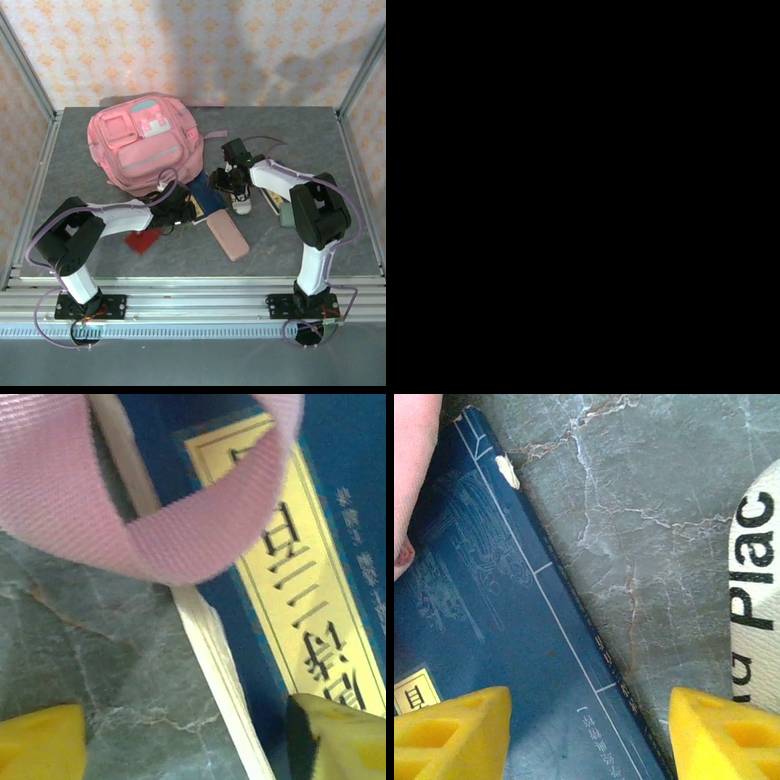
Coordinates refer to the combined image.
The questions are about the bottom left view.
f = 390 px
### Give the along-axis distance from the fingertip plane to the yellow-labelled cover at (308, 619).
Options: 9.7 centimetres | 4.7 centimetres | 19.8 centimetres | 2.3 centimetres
2.3 centimetres

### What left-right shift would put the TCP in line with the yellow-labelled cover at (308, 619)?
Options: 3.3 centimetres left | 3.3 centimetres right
3.3 centimetres right

